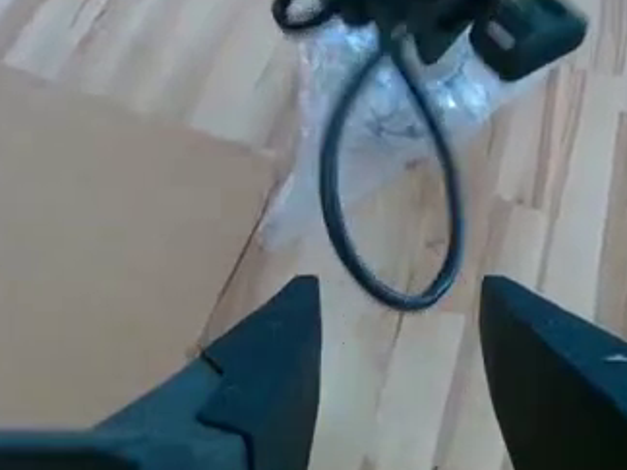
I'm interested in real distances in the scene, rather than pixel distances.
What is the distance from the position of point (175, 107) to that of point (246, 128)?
0.222 ft

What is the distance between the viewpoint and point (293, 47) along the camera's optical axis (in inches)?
22.49

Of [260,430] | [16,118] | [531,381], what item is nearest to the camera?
[260,430]

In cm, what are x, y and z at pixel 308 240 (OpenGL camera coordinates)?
(-0.3, -0.4, -48.8)

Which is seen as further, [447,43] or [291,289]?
[447,43]

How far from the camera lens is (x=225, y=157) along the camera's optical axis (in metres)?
0.206

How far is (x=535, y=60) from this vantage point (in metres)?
0.307

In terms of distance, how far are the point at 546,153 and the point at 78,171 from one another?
0.409 metres

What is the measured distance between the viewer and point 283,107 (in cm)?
54.3

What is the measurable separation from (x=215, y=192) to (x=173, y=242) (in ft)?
0.067

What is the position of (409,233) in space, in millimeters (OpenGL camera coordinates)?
(75, 2, -486)

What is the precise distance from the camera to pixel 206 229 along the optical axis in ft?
0.650

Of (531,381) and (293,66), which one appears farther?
(293,66)

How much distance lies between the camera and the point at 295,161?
0.519 metres

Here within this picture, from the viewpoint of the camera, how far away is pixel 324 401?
437 mm

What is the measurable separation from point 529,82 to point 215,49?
0.286 metres

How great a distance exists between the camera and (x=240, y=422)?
61 mm

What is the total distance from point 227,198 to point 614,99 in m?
0.454

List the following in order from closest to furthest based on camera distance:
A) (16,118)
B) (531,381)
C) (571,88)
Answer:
(531,381) → (16,118) → (571,88)

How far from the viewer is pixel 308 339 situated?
0.087 meters

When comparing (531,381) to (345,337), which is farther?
(345,337)

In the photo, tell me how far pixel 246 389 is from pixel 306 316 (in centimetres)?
2.2

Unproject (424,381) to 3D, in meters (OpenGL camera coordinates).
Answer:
(0.078, -0.102, -0.438)
